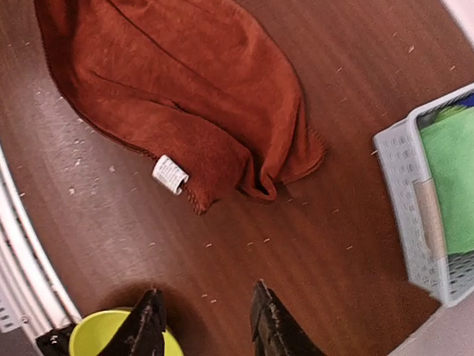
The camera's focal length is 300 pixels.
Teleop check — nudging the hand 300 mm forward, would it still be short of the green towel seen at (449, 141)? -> nope
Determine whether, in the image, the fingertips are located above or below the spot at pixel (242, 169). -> below
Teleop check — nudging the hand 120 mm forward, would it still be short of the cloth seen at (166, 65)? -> yep
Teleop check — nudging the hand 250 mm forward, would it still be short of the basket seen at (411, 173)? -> nope
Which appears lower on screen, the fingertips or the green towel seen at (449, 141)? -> the fingertips
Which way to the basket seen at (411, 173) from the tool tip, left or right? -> right
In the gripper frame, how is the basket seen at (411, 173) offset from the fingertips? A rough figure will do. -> right: 20 cm / down: 3 cm / forward: 15 cm
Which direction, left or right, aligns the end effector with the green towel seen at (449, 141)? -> right
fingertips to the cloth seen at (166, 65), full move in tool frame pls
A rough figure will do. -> left: 4 cm / up: 4 cm / forward: 27 cm
